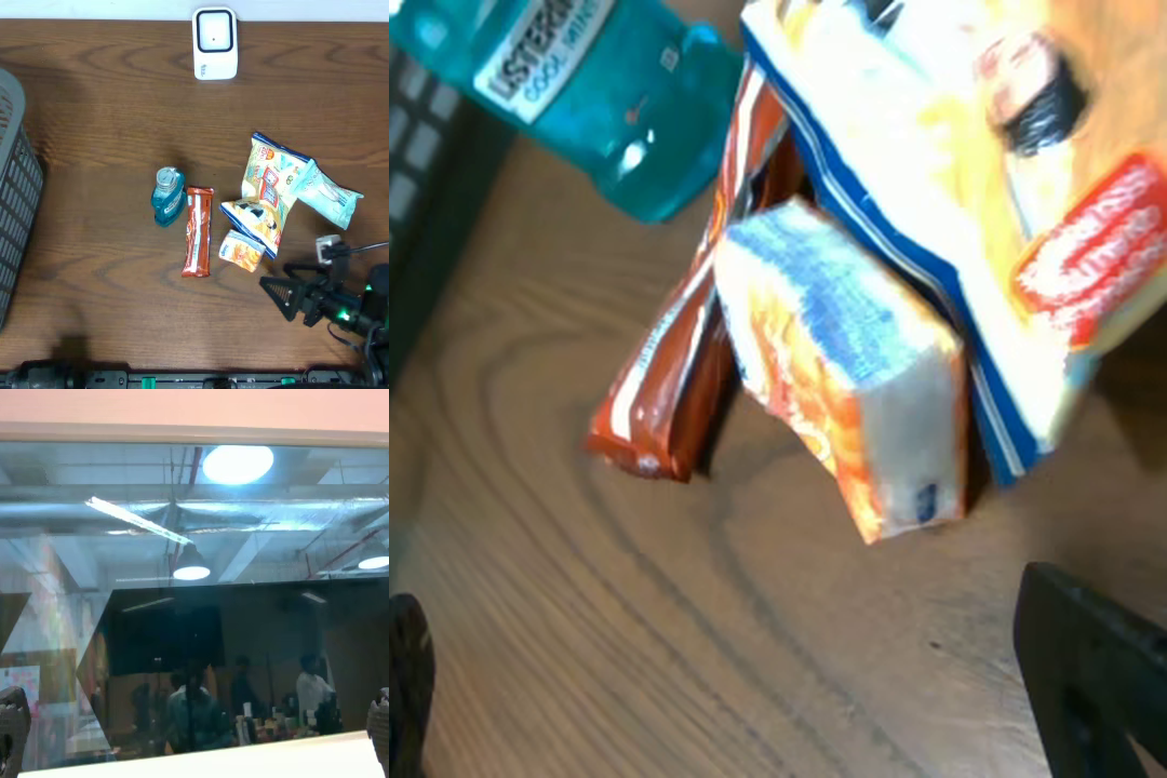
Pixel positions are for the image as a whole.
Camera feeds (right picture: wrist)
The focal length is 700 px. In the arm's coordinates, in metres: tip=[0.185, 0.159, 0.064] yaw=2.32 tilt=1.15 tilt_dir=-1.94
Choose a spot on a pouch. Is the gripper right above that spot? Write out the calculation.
Pouch: at (850, 392)
Going straight down, the gripper lands at: (968, 697)
Error right in the picture ~ 0.013 m, after correcting for the viewing angle (in raw pixels, the point is left of the landing spot)
Error up in the picture ~ 0.044 m
Picture right, in the arm's axes = (cos(yaw), sin(yaw)) = (cos(2.32), sin(2.32)) = (-0.681, 0.732)
Picture up, in the arm's axes = (-sin(yaw), cos(yaw)) = (-0.732, -0.681)
Move = error right * picture right + error up * picture up = 0.013 * (-0.681, 0.732) + 0.044 * (-0.732, -0.681) = (-0.041, -0.020) m
Goal = tip + move = (0.185, 0.159) + (-0.041, -0.020) = (0.144, 0.139) m
Length of the move = sqrt((-0.041)**2 + (-0.020)**2) = 0.046 m
Lined up (within 0.02 m)? 0.046 >= 0.02, so no
